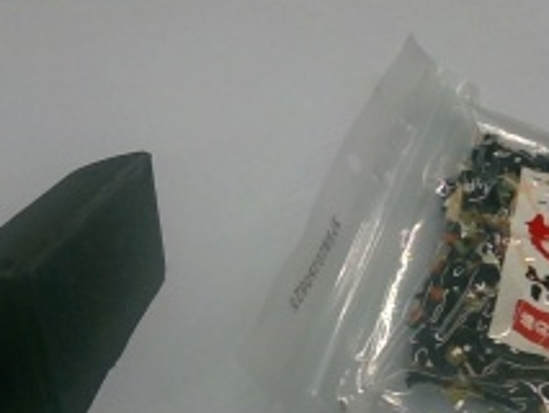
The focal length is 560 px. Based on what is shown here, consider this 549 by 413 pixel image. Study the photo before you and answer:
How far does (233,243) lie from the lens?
0.677 ft

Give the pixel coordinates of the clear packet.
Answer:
[418,316]

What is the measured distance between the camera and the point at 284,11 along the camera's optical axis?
12.86 inches

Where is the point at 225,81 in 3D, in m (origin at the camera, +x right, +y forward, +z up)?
(-0.022, 0.273, 0.060)

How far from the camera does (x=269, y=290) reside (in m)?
0.19

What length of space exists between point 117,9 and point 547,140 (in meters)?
0.23

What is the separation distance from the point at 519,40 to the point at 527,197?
182mm

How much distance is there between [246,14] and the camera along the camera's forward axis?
0.32m

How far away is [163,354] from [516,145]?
194mm

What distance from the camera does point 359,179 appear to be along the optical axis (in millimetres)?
239

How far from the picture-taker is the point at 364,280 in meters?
0.20

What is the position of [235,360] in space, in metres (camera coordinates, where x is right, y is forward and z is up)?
(-0.011, 0.175, -0.047)

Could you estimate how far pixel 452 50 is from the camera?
0.33 metres

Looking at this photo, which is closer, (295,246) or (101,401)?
(101,401)

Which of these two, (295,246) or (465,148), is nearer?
(295,246)

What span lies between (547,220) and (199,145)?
0.480 ft

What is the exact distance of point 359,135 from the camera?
25.9cm

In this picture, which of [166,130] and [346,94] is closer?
[166,130]
